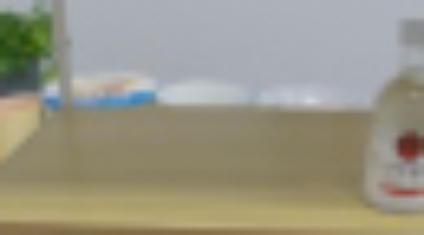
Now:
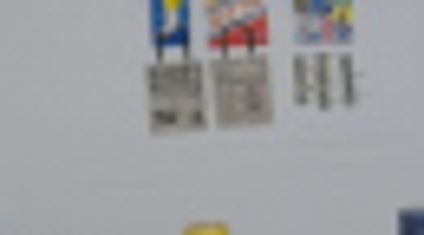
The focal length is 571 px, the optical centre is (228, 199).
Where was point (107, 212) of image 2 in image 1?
out of view
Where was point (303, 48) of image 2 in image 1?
out of view
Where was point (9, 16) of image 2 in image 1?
out of view
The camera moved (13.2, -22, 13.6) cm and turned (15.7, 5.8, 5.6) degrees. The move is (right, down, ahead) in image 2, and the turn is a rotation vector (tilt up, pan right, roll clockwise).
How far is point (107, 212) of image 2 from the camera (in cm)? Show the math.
In image 1: out of view, so can't triangulate
Estimated depth ≈ 194.0 cm
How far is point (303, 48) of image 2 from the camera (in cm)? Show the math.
In image 1: out of view, so can't triangulate
Estimated depth ≈ 188.2 cm
